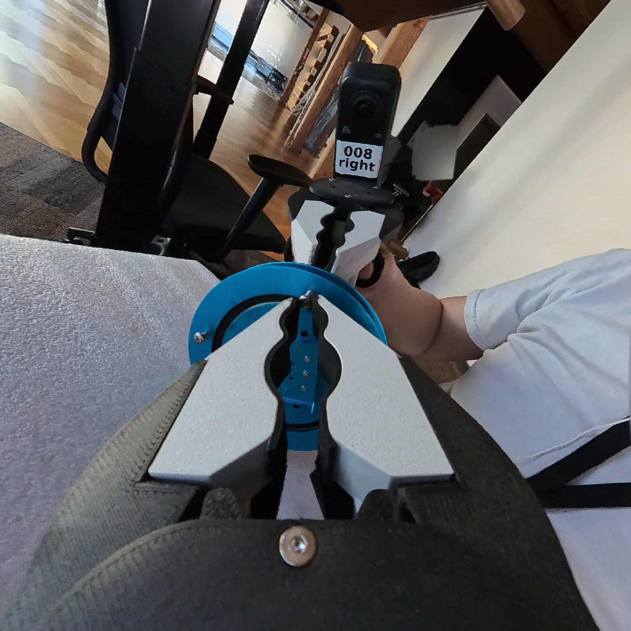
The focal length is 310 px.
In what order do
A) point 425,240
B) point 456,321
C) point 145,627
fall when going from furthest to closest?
point 425,240
point 456,321
point 145,627

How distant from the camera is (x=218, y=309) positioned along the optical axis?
0.172 m

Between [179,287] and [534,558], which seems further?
[179,287]

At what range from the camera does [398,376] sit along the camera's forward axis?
0.291ft

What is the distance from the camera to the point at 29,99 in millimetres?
1760

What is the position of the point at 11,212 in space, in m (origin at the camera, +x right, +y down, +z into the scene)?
(-1.101, -0.370, 1.122)

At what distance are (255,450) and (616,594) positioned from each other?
0.989 feet

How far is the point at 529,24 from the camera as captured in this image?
427.9 cm

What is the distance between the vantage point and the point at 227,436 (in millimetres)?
71

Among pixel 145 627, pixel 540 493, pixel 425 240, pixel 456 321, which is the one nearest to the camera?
pixel 145 627

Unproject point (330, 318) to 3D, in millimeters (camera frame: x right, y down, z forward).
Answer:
(6, 2, 115)

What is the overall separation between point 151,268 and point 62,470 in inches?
7.55

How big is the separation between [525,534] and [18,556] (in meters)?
0.173

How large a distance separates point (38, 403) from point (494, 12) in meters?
0.652

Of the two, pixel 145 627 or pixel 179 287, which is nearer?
pixel 145 627

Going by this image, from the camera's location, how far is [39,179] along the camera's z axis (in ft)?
4.372

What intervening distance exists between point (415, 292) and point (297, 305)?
1.065 feet

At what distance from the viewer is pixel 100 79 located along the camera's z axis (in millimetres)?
2612

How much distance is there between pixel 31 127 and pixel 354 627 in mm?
2321

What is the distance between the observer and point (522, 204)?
274.2 cm

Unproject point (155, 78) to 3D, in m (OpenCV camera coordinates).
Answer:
(-0.218, -0.319, 0.432)

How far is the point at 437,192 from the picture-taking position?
3.834 m
